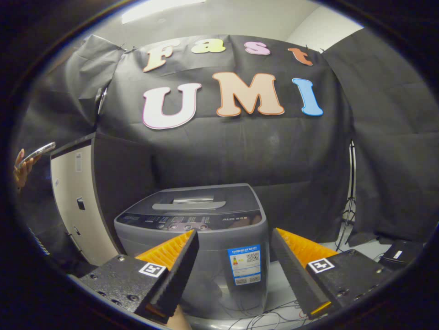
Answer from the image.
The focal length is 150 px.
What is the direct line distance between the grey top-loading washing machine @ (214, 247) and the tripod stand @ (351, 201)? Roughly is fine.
around 1079 millimeters
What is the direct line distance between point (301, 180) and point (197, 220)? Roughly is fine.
around 605 millimeters
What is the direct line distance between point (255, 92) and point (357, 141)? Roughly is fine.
around 762 millimeters
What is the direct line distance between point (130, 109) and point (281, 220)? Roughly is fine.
around 1069 millimeters
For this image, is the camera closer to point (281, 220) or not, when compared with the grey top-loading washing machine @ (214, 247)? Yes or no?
no
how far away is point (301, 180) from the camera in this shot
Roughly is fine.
around 678 millimeters
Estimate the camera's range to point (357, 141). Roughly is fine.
around 661 millimeters
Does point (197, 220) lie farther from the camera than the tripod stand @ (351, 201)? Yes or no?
no
